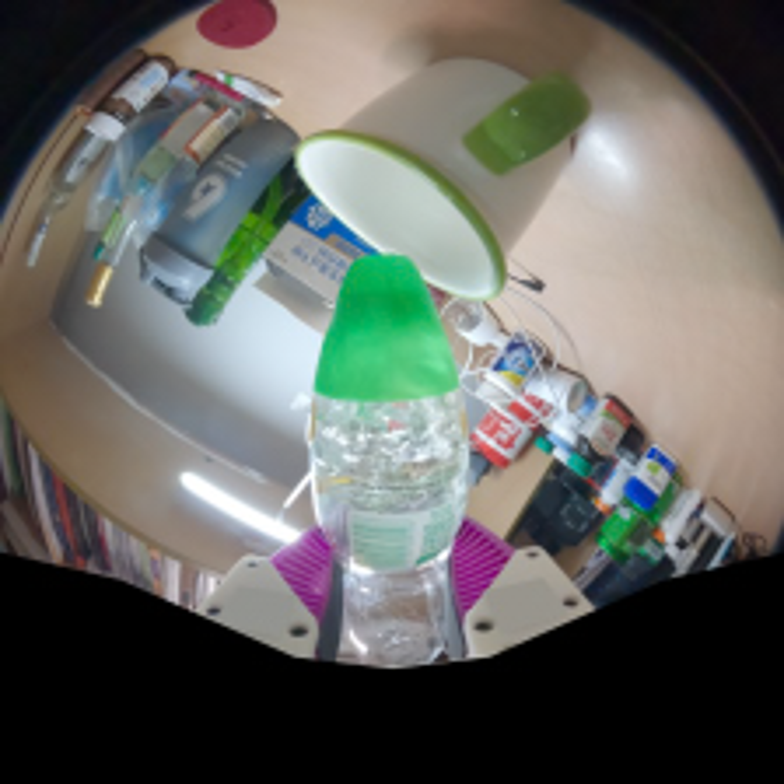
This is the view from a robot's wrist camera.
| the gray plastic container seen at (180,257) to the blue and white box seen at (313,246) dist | 14.9 centimetres |
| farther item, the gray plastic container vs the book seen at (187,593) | the book |
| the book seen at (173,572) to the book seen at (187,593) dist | 4.7 centimetres |
